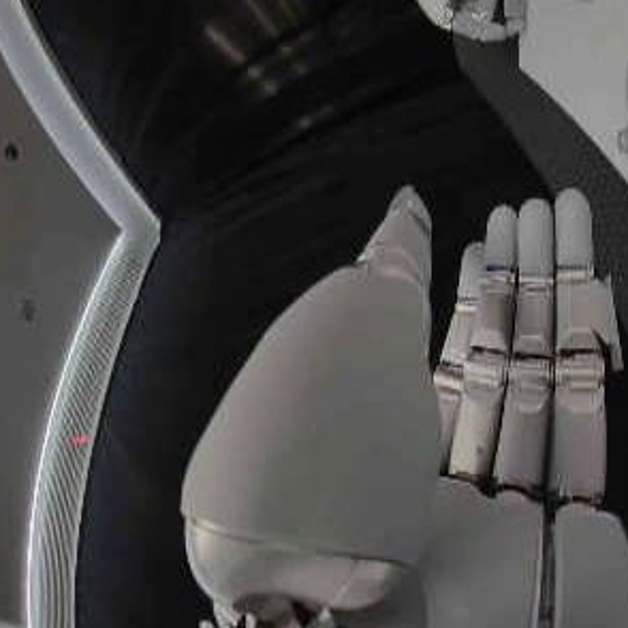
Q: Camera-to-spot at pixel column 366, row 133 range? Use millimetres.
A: 1195 mm
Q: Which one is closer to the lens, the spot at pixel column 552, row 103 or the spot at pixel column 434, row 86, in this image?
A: the spot at pixel column 552, row 103
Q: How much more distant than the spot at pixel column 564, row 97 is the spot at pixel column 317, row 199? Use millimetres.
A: 975 mm
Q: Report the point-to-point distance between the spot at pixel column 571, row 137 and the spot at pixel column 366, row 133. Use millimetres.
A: 1111 mm
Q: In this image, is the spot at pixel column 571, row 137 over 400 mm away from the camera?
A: no
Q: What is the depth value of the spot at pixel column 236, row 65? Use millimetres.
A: 1167 mm
